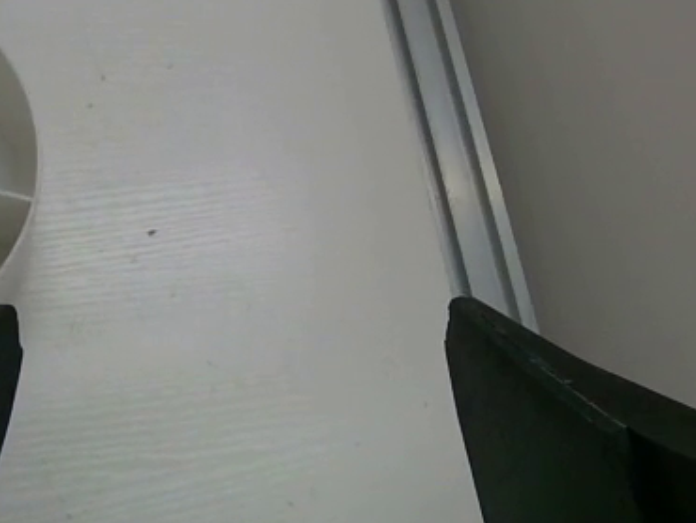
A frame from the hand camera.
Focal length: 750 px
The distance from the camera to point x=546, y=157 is 0.467 metres.
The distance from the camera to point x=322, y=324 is 0.392 metres.
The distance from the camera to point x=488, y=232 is 0.473 metres.
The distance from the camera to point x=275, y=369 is 0.376 metres.
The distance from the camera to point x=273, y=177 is 0.399 metres.
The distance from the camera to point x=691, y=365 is 0.404 metres.
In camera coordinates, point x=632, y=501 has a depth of 0.080 metres.
